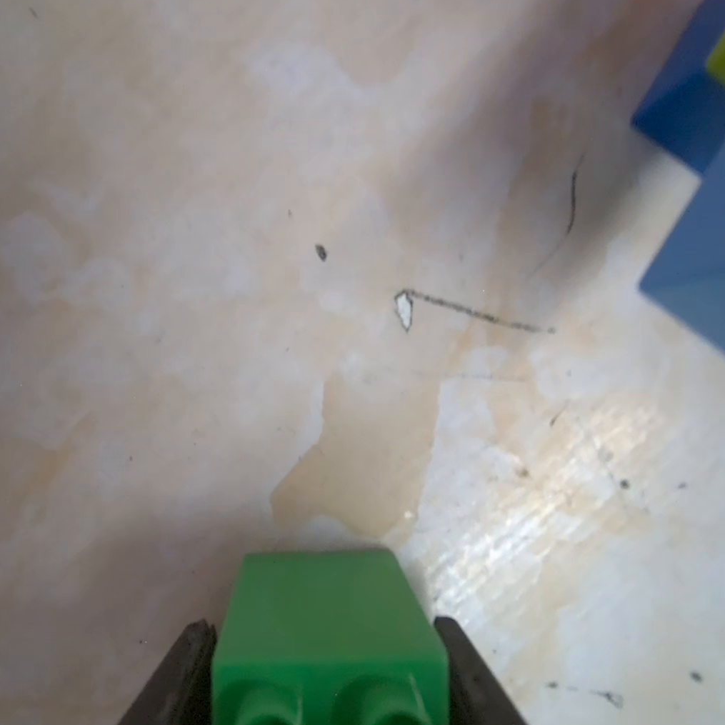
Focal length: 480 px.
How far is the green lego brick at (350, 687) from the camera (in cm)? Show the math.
Physical span ≈ 3.2 cm
Opposite edges: (213, 689), (448, 687)
Span in the image = √((448 - 213)² + (689 - 687)²) = 235 px
Distance from the camera = focal length · physical span / span in the image = 480 · 3.2 / 235 = 6.5 cm
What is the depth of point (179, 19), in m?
0.100
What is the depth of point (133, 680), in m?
0.100
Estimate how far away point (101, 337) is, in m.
0.100
